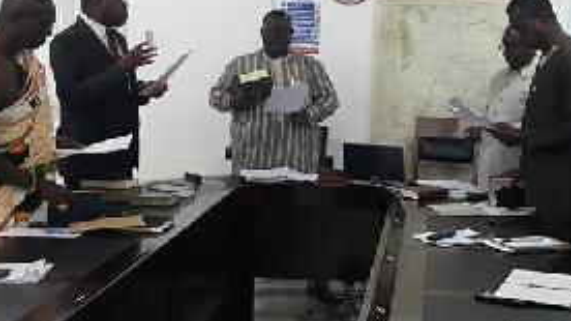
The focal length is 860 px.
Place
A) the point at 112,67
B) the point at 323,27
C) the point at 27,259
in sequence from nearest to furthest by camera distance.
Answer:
1. the point at 27,259
2. the point at 112,67
3. the point at 323,27

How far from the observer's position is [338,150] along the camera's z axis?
5679 millimetres

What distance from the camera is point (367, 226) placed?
4042 millimetres

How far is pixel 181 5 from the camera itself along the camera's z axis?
572 centimetres

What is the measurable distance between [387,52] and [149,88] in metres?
1.88

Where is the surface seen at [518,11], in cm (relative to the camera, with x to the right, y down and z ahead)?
(90, -58, 325)

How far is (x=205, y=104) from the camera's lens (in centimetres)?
580

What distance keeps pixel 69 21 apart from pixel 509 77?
2911 millimetres

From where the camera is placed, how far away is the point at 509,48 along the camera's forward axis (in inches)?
178

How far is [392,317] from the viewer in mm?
2059

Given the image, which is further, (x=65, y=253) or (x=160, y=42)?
(x=160, y=42)

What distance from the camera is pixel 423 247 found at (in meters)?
2.82

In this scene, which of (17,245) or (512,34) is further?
(512,34)

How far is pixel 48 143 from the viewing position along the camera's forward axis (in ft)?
10.5

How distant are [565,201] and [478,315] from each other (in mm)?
1320

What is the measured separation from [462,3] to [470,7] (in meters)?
0.06

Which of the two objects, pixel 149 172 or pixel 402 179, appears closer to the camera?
pixel 402 179

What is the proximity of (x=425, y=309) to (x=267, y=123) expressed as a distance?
8.70ft

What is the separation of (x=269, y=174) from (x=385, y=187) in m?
0.61

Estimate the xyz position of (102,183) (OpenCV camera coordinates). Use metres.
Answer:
(-0.71, 0.09, 3.53)

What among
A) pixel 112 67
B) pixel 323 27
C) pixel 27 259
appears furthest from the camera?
pixel 323 27

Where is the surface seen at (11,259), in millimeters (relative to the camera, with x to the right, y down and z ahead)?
(-749, 275, 2495)

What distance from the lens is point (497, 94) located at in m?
4.70
